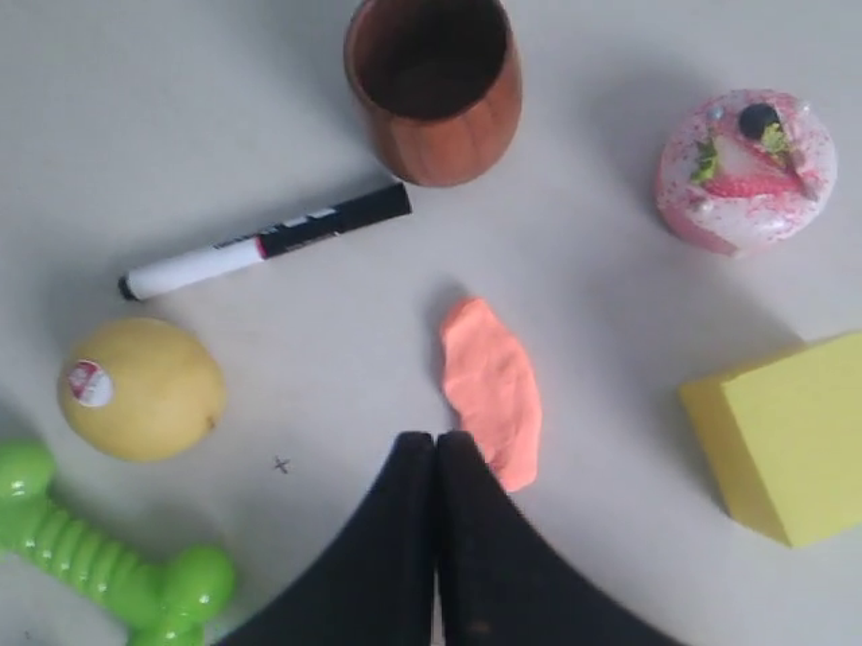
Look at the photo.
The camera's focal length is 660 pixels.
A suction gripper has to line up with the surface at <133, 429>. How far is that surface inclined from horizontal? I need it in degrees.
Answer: 39 degrees
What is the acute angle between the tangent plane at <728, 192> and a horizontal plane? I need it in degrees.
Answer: 36 degrees
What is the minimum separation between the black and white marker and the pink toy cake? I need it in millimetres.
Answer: 109 mm
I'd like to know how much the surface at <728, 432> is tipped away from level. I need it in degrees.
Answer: 90 degrees
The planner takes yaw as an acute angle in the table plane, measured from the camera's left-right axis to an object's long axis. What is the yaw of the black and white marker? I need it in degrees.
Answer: 17 degrees
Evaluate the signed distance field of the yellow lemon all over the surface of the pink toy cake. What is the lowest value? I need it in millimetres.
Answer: 203 mm
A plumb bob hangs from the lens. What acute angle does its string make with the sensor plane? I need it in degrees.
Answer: 80 degrees
